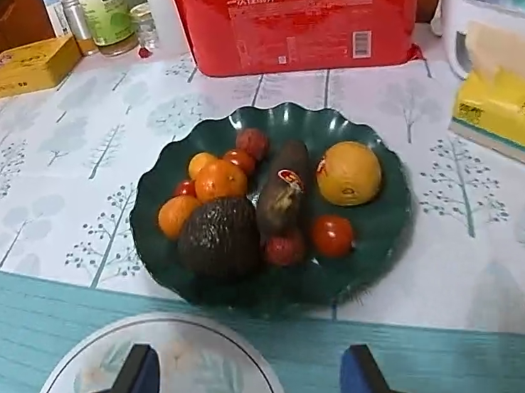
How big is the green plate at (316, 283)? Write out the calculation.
Actual span ≈ 24.1 cm
Opposite edges: (131, 232), (408, 186)
Span in pixels = √((408 − 131)² + (232 − 186)²) = 281 px
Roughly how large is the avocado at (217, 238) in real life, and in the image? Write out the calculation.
Actual span ≈ 6.0 cm
Opposite edges: (178, 238), (259, 238)
Span in pixels = 259 − 178 = 81 px
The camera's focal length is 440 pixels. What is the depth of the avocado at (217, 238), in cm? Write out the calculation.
Depth = focal length × actual span / span in pixels = 440 × 6.0 / 81 = 32.6 cm
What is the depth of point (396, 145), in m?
0.42
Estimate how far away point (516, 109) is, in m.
0.35
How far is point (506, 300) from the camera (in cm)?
29.8
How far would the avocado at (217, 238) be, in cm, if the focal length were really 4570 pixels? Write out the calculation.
Depth = focal length × actual span / span in pixels = 4570 × 6.0 / 81 = 338.5 cm
